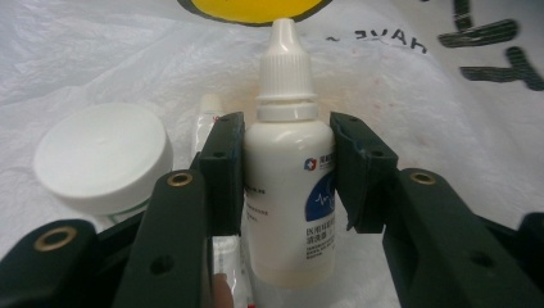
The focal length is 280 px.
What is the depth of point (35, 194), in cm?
13.0
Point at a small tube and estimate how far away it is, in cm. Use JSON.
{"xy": [209, 109], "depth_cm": 15.5}
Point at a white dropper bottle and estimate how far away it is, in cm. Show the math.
Position in the image: (289, 198)
Opposite edges: (287, 19), (291, 286)
Size in pixels = sqrt((291 - 287)^2 + (286 - 19)^2) = 267 px
Real size ≈ 9.9 cm
Depth = focal length * real size / size in pixels = 280 * 9.9 / 267 = 10.4 cm
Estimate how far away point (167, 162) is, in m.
0.098
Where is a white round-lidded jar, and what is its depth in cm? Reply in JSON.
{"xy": [103, 157], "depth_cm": 8.9}
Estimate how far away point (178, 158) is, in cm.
15.1
